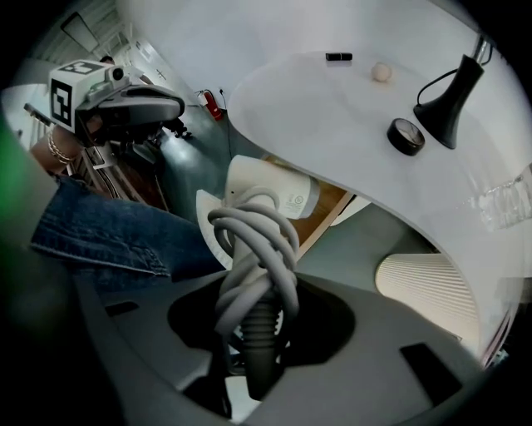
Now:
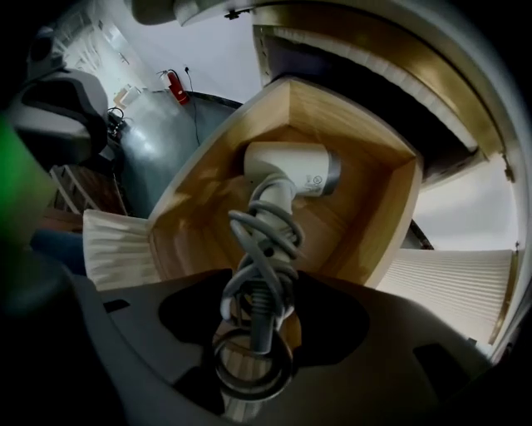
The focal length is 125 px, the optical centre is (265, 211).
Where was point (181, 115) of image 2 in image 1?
[216, 130]
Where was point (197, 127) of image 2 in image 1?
[230, 142]
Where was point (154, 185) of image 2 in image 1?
[193, 188]
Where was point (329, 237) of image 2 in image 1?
[315, 218]
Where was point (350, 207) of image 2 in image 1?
[329, 202]
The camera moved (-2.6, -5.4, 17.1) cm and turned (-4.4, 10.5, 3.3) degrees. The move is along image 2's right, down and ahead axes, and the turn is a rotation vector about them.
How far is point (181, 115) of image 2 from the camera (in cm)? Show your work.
Same point in image 1: (216, 130)
Lens distortion: too large to triangulate
Estimated depth ≈ 110.2 cm
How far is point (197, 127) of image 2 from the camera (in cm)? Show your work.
Same point in image 1: (230, 142)
Lens distortion: too large to triangulate
Estimated depth ≈ 103.4 cm
